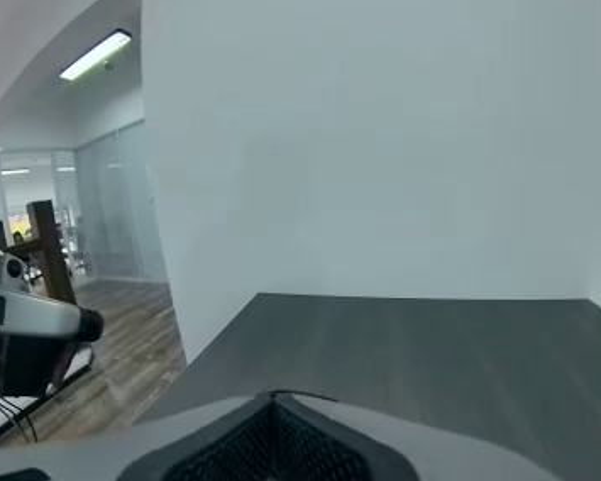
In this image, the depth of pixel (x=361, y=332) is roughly 62 cm.
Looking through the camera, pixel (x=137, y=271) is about 347 cm away.
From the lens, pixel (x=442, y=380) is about 43 cm away.
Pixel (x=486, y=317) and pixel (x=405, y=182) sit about 45 cm from each other.
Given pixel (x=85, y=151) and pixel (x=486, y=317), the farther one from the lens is pixel (x=85, y=151).
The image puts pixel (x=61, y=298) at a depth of 137 cm.
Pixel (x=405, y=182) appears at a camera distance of 72 cm.
